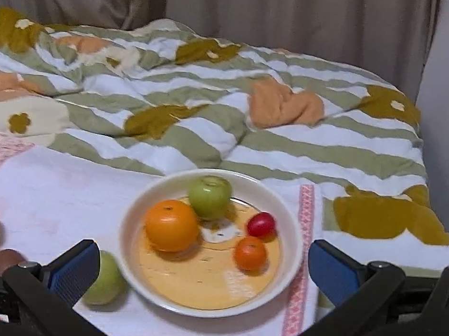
To reach the cream plate @ (287, 248), does the green apple need to go left or right, judging by the image? Answer: Right
Looking at the picture, would you say the green apple is left or right of the cloth @ (53, 195)? Answer: Right
If the cloth @ (53, 195) is your reference, is the small tangerine up or down in this image? Answer: Down
Which horizontal direction does the cherry tomato @ (261, 225) take toward the cloth @ (53, 195) in this image, right or left? Answer: Left
To end up at the cloth @ (53, 195), should the small tangerine be nudged left or right? Answer: Left
Looking at the frame, which way is the green apple from the small tangerine, up or down? Answer: Up
